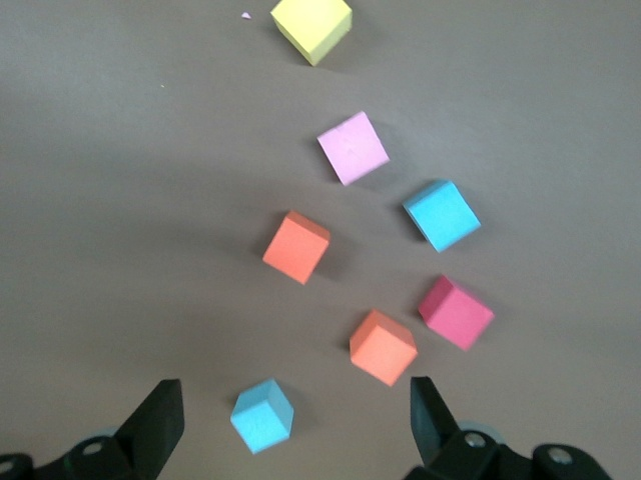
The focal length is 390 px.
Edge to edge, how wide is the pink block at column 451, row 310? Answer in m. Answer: About 0.081 metres
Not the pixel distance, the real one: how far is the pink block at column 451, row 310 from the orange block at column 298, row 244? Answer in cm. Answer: About 20.0 centimetres
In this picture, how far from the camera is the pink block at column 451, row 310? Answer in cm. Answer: About 46.8 centimetres
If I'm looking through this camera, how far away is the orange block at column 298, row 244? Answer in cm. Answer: About 46.1 centimetres
